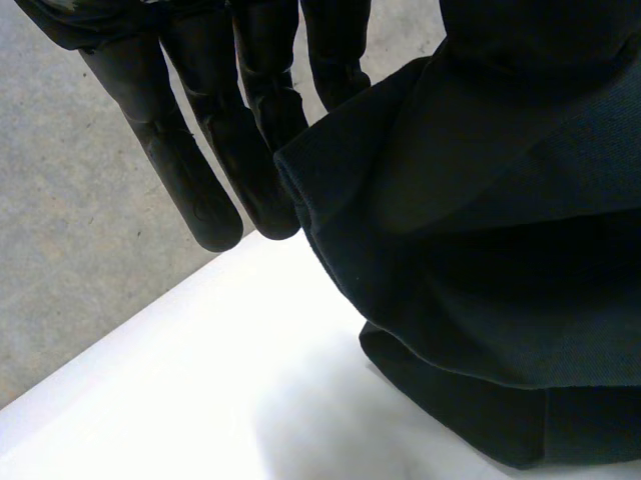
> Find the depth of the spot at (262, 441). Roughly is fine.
283 millimeters.
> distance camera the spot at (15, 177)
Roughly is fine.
518 millimeters.
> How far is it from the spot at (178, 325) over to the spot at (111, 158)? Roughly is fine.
263 millimeters.
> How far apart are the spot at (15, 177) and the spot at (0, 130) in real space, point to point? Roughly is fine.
61 millimeters.
